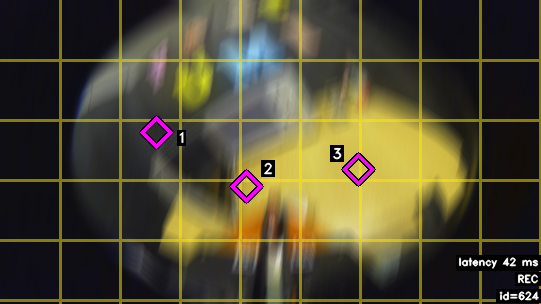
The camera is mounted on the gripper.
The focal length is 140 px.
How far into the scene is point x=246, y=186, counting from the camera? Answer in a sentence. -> It's about 411 millimetres away.
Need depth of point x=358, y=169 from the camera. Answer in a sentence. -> The depth is 250 millimetres.
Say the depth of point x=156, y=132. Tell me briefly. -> 857 millimetres, roughly.
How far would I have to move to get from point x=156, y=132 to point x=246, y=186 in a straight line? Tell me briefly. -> ~1089 millimetres
